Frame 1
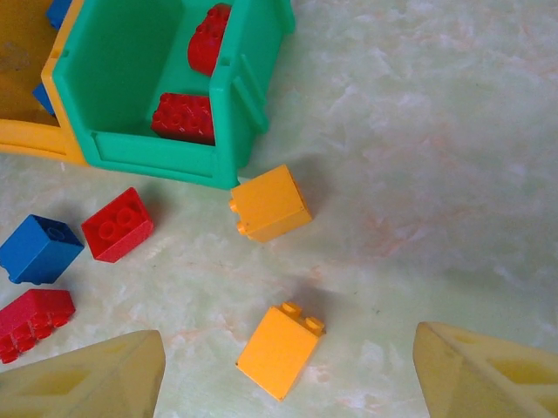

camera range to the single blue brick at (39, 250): 23.8 cm
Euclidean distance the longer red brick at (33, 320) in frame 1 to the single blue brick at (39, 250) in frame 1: 4.8 cm
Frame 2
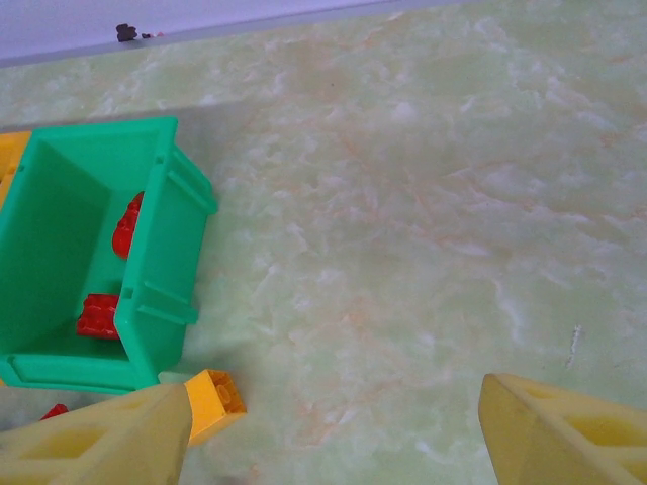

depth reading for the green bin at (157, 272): 24.9 cm
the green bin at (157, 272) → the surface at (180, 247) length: 3.4 cm
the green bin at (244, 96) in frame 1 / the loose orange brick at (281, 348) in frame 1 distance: 14.3 cm
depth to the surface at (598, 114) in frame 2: 28.5 cm
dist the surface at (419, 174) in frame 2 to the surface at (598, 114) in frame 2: 13.5 cm
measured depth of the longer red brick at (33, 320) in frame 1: 22.7 cm
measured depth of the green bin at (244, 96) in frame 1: 19.9 cm
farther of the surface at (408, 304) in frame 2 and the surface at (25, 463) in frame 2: The surface at (408, 304) in frame 2
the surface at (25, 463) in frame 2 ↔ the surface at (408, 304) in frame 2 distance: 22.9 cm
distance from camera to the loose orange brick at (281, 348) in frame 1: 18.0 cm
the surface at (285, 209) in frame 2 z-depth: 31.2 cm
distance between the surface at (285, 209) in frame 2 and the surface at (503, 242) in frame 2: 16.1 cm
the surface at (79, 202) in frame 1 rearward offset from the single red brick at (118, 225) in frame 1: 3.9 cm
